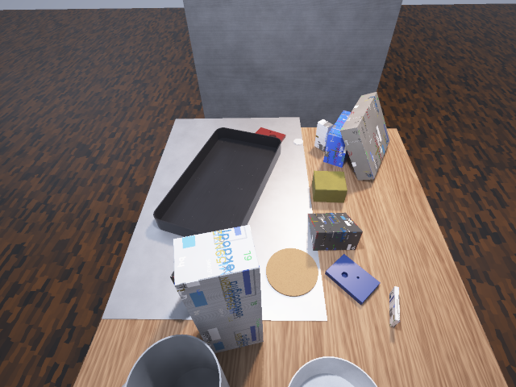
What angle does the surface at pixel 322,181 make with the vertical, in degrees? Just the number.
90
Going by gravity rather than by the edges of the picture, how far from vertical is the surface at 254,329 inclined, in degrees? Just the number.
0
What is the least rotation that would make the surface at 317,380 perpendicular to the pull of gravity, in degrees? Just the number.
1
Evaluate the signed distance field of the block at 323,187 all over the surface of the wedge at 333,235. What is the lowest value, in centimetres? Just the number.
2.7
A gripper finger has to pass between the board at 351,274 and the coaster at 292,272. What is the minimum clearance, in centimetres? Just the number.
1.2
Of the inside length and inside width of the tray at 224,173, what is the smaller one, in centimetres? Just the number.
17.4
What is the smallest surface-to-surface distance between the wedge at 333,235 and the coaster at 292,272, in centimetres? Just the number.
1.4
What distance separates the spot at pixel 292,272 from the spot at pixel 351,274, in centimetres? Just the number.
10.3
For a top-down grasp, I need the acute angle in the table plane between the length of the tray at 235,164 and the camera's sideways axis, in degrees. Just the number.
70
